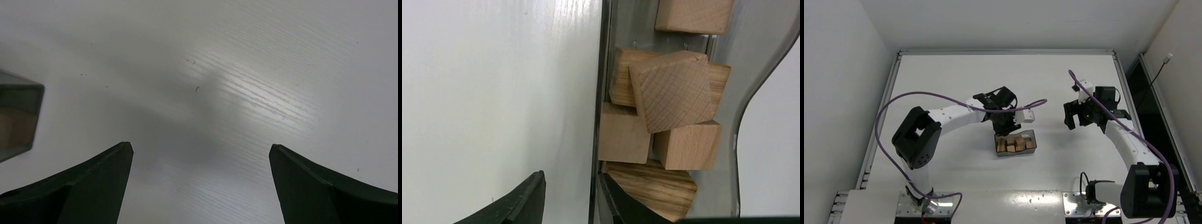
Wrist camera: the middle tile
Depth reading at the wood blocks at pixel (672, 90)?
130 millimetres.
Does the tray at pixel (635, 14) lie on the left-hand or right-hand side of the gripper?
Should be right.
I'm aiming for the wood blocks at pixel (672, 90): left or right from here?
Right, that's it.
